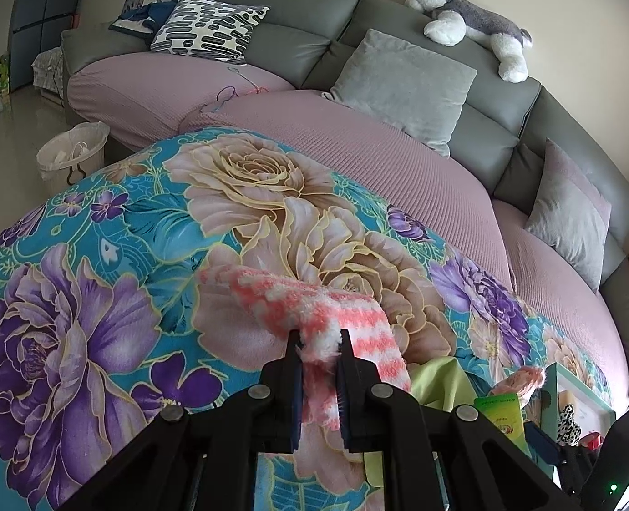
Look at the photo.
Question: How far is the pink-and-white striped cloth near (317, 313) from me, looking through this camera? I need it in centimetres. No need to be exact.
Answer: 12 cm or so.

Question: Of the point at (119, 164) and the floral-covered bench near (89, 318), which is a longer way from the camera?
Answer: The point at (119, 164) is the farther one.

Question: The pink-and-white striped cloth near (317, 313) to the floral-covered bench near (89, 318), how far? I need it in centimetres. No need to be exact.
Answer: It's about 18 cm.

